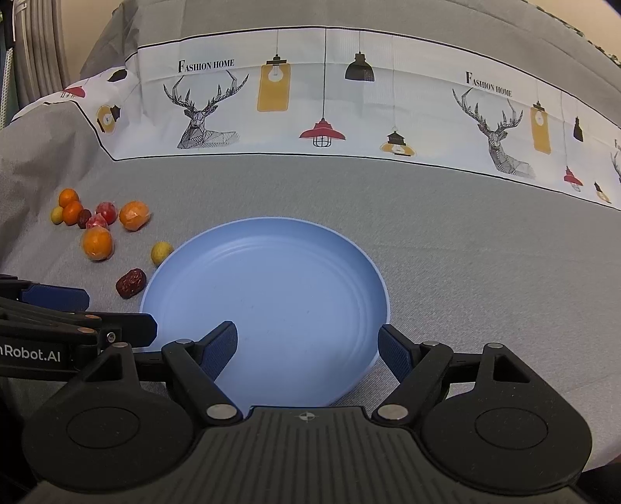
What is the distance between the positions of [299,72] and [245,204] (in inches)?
13.13

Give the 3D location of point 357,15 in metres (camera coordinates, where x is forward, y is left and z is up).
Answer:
(0.433, -0.100, 0.504)

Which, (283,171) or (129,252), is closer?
(129,252)

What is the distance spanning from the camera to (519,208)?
0.380m

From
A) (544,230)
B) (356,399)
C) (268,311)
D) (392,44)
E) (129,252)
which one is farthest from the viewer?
(392,44)

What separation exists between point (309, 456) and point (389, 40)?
2.145 ft

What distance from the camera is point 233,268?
0.896ft

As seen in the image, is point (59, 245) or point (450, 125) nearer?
point (59, 245)

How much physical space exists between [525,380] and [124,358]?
117 mm

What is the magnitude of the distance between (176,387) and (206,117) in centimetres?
57.7

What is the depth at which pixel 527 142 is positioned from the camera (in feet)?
1.581

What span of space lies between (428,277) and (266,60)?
51.7 cm

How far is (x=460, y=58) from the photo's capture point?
1.470 ft

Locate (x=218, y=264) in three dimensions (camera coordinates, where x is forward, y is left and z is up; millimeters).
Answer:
(275, 88, -5)

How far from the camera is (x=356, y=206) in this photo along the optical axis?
35.8cm

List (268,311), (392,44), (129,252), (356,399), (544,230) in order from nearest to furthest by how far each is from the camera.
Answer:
(356,399) < (268,311) < (129,252) < (544,230) < (392,44)

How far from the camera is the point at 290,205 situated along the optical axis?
0.358 metres

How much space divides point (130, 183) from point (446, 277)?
47.7 cm

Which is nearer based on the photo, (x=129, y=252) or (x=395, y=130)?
(x=129, y=252)

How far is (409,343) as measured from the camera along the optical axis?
110 millimetres

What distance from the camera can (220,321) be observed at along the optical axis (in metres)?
0.232

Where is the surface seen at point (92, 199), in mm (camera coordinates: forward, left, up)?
(372, 353, 99)

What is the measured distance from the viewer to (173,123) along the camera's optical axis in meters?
0.521
